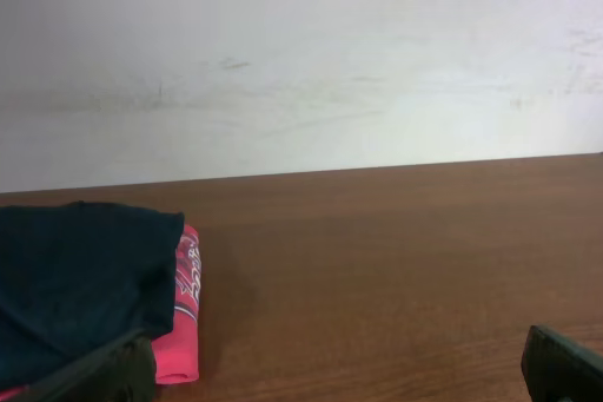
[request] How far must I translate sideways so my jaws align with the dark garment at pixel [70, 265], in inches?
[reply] About 7.7 in left, I think.
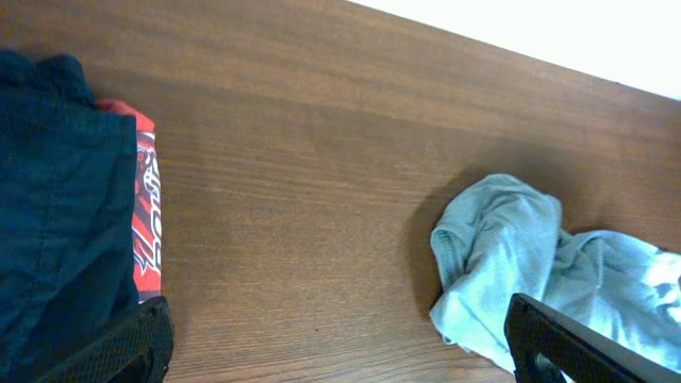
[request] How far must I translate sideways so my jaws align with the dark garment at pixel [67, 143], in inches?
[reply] About 6.6 in left, I think.
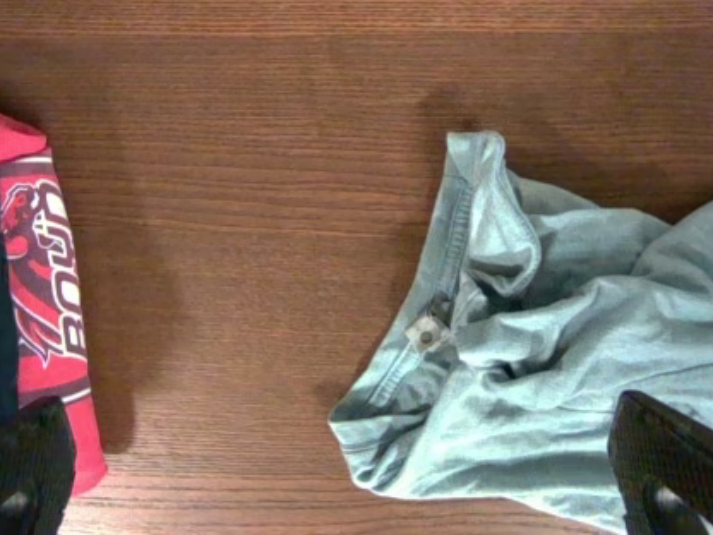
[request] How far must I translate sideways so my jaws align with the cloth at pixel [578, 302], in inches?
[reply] About 4.1 in right, I think.
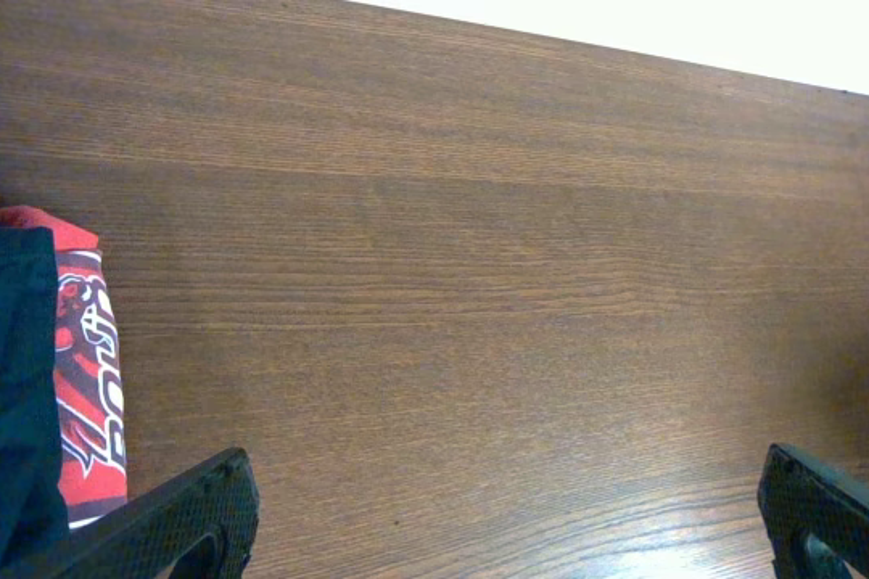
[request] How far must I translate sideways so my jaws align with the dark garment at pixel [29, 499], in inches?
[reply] About 6.9 in left, I think.
